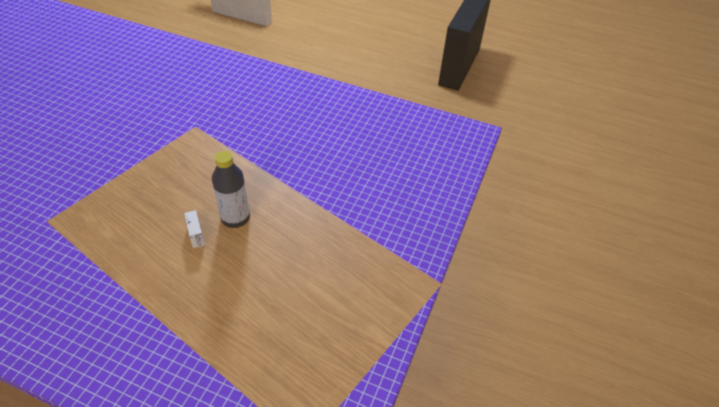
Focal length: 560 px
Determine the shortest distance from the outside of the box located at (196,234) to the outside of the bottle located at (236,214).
approx. 40 millimetres
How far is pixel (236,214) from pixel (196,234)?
approx. 81 millimetres
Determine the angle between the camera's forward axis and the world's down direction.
approx. 42 degrees
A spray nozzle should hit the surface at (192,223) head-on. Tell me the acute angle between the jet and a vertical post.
approx. 0 degrees
